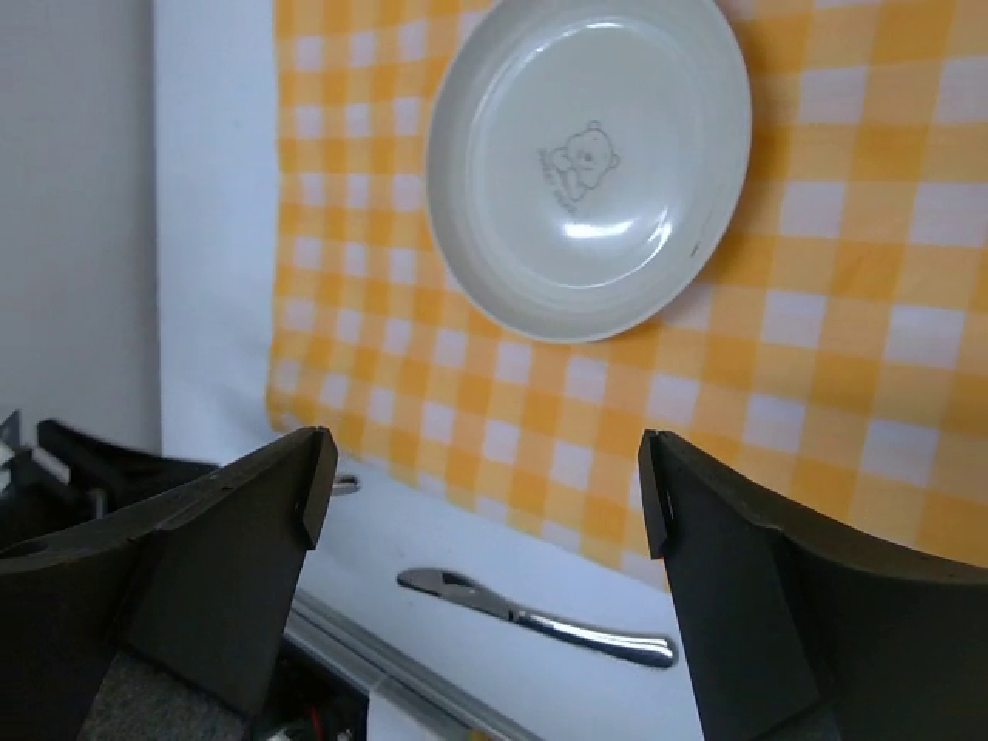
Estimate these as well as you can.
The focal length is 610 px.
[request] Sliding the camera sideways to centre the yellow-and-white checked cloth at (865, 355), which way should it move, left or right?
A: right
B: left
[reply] A
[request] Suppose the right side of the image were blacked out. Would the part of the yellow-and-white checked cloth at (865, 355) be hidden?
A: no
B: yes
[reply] B
